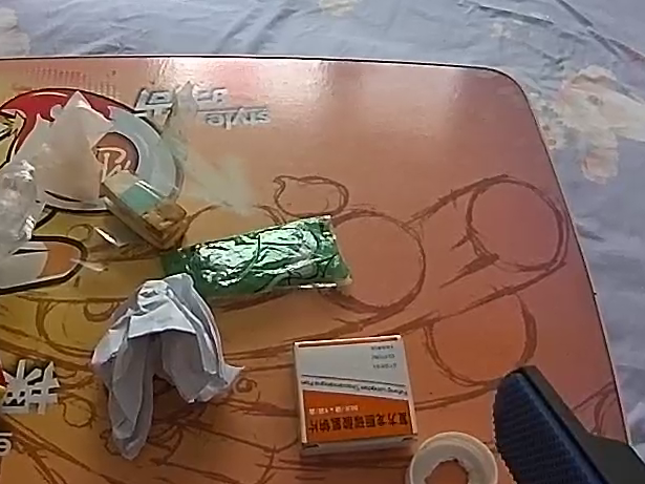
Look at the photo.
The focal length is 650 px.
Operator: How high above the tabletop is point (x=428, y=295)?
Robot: It's 0.0 inches up.
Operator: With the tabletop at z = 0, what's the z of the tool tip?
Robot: The drop is 5.9 inches.
